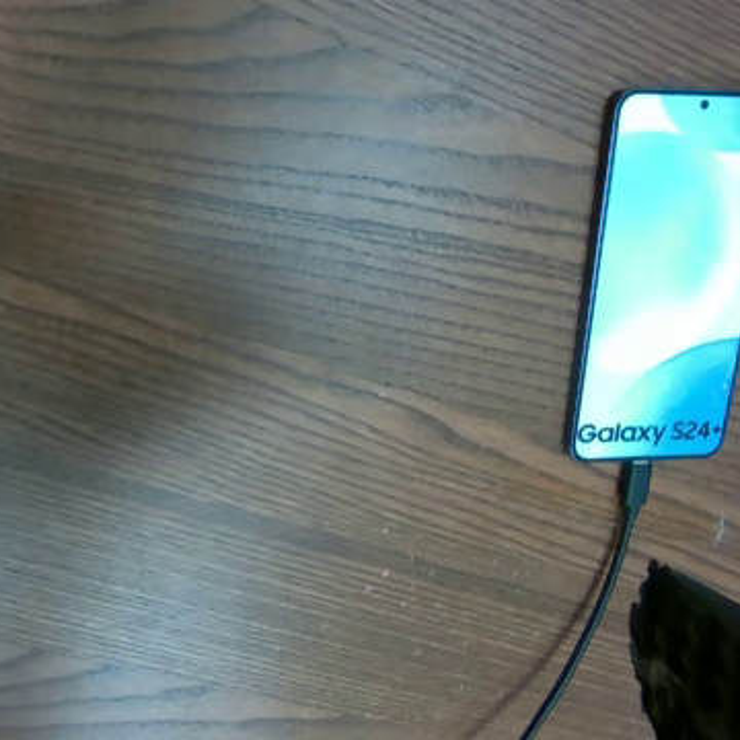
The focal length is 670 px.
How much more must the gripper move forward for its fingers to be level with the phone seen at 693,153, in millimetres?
211
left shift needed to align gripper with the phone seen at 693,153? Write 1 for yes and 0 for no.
0
